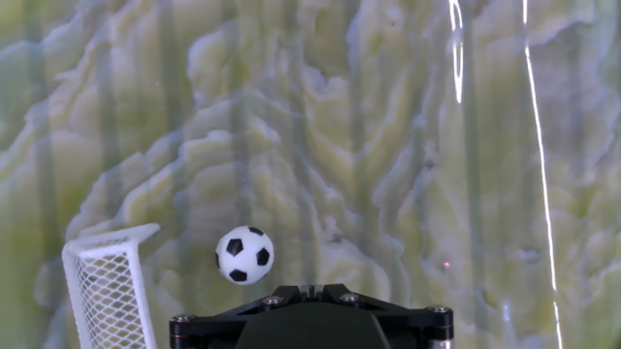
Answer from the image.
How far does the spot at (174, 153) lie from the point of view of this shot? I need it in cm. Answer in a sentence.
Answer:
The camera is separated from the spot at (174, 153) by 28.3 cm.
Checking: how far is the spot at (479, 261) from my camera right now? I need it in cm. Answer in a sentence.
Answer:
The camera is separated from the spot at (479, 261) by 30.9 cm.
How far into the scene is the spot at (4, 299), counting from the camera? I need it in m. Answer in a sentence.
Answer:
The spot at (4, 299) sits 0.273 m from the camera.
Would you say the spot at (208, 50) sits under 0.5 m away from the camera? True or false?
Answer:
True.
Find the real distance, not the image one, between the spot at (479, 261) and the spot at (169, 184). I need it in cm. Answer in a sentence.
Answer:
As the crow flies, the spot at (479, 261) to the spot at (169, 184) is 21.8 cm.
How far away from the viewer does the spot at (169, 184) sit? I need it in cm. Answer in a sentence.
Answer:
The spot at (169, 184) is at a depth of 28.3 cm.
